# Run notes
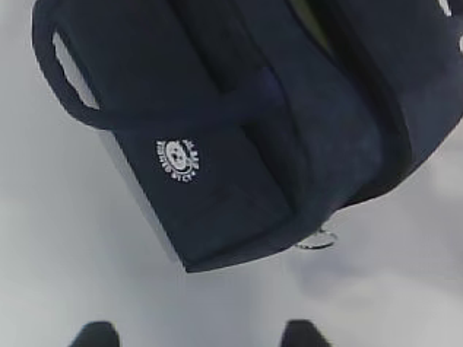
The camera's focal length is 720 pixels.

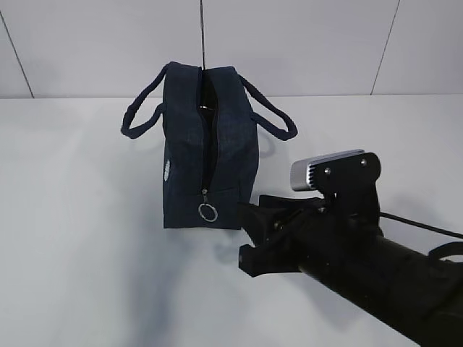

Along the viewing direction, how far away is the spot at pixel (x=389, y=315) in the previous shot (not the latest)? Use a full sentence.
The spot at pixel (x=389, y=315) in the previous shot (not the latest) sits 55.2 centimeters from the camera.

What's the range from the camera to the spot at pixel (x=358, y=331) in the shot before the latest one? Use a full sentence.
The spot at pixel (x=358, y=331) in the shot before the latest one lies at roughly 54.0 centimeters from the camera.

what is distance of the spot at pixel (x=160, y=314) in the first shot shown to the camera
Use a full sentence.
The depth of the spot at pixel (x=160, y=314) in the first shot shown is 49.3 centimeters.

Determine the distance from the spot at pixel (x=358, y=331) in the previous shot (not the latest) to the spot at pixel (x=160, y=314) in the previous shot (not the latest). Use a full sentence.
The estimated distance from the spot at pixel (x=160, y=314) in the previous shot (not the latest) to the spot at pixel (x=358, y=331) in the previous shot (not the latest) is 15.2 centimeters.

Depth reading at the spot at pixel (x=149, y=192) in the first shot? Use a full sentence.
Relative to the camera, the spot at pixel (x=149, y=192) in the first shot sits at a depth of 47.7 centimeters.

